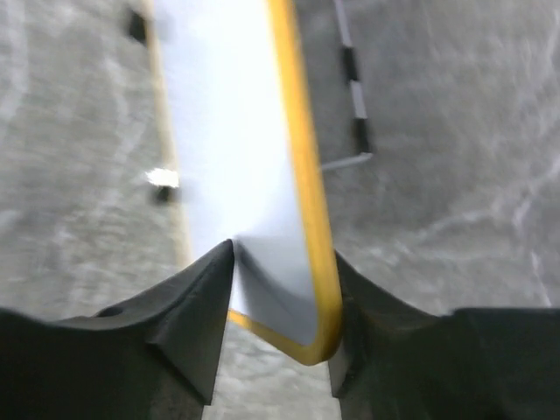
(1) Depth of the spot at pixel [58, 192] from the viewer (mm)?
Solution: About 339 mm.
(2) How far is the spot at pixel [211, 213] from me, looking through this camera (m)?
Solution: About 0.188 m.
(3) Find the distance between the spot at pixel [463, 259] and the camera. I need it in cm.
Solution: About 24.5 cm.
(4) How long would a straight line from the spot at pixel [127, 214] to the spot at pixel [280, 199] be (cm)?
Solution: About 25.3 cm.
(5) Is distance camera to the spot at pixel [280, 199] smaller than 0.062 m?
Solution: No.
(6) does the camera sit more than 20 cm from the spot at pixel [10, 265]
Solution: Yes.
